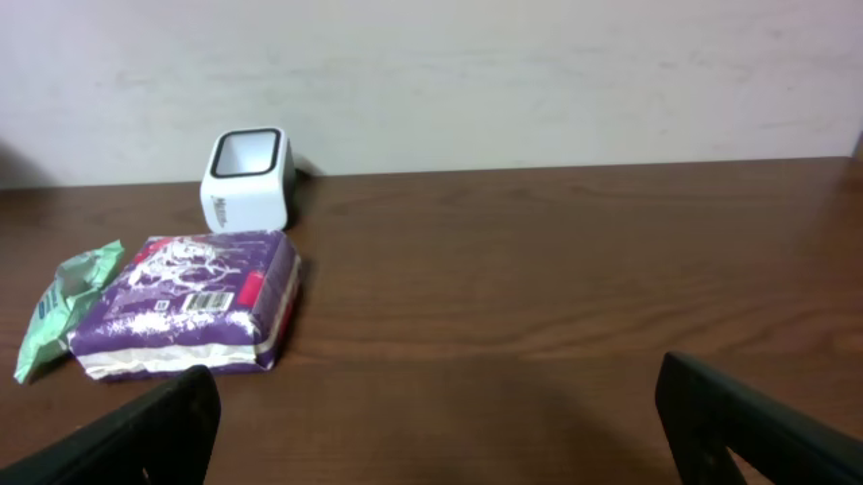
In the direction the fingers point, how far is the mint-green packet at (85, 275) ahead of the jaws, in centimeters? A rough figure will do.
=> around 24 cm
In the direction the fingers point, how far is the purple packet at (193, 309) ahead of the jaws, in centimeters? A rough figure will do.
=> around 18 cm
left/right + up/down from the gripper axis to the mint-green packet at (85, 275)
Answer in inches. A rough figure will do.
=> 11 in to the left, 4 in down
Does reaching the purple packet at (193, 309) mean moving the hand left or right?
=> left
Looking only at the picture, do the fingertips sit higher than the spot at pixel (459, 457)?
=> yes
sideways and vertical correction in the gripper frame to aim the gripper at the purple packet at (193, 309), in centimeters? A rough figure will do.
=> 16 cm to the left, 9 cm down
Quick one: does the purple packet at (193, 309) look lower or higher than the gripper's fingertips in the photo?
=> higher
